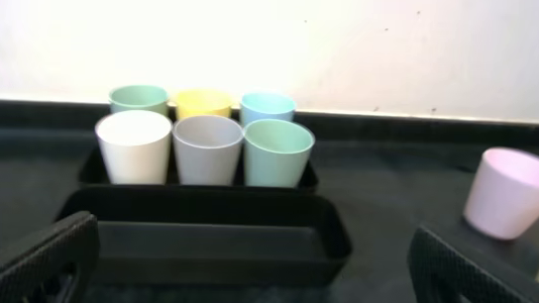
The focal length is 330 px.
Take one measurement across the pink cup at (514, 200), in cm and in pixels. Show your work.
True size ≈ 10.5 cm
Opposite edges: (501, 240), (530, 154)
Apparent size = sqrt((530 - 501)^2 + (240 - 154)^2) = 91 px
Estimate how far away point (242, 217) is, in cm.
35.3
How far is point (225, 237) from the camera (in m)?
0.342
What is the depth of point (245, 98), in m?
0.473
